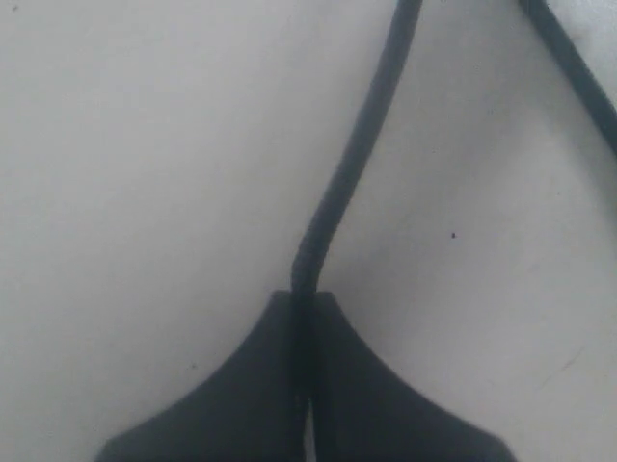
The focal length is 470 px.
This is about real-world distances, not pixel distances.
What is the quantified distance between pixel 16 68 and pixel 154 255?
6.0 centimetres

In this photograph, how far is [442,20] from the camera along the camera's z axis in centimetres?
15.8

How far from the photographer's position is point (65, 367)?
0.11 meters

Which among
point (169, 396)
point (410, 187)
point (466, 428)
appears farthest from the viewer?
point (410, 187)

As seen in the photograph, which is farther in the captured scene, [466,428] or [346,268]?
[346,268]

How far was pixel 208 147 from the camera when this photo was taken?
0.432 ft

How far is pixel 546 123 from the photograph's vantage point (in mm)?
162

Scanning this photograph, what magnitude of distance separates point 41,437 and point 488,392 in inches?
4.70

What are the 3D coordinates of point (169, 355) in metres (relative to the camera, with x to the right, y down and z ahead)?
(-0.035, 0.037, 0.120)

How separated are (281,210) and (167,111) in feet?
0.14

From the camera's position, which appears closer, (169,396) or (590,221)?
(169,396)

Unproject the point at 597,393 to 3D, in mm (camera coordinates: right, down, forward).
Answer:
(93, 59, 153)

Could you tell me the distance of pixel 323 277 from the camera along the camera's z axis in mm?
135

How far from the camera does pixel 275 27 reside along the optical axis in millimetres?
143

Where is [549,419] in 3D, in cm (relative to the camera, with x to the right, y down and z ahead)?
(7.4, 6.4, 14.6)

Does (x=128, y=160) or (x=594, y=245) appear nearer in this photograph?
(x=128, y=160)

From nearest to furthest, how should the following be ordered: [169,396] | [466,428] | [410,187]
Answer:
[466,428] → [169,396] → [410,187]

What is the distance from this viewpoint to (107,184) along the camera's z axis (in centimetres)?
12.4

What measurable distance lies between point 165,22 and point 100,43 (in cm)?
1.8

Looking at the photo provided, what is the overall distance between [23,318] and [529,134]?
157 mm

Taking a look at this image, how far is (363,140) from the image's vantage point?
14.4 cm

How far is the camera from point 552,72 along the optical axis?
0.17m

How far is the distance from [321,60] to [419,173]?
46mm
